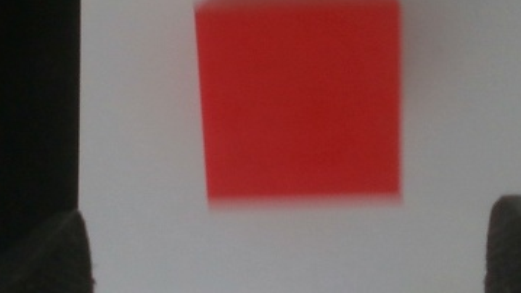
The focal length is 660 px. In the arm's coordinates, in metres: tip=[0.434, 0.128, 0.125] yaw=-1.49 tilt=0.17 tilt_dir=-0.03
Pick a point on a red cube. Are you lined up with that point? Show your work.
Red cube: pixel (301, 96)
Spot straight below the gripper: (284, 178)
Error right in the image ≈ 0.005 m
Error up in the image ≈ 0.021 m
Image right, in the arm's axes = (cos(yaw), sin(yaw)) = (cos(-1.49), sin(-1.49)) = (0.081, -0.997)
Image up, in the arm's axes = (-sin(yaw), cos(yaw)) = (0.997, 0.081)
Move = error right × image right + error up × image up = 0.005 × (0.081, -0.997) + 0.021 × (0.997, 0.081) = (0.021, -0.003) m
New position = tip + move = (0.434, 0.128) + (0.021, -0.003) = (0.455, 0.125) m
Distance to move = √(0.021² + (-0.003)²) = 0.021 m
Lined up (within 0.02 m)? 0.021 ≥ 0.02, so no
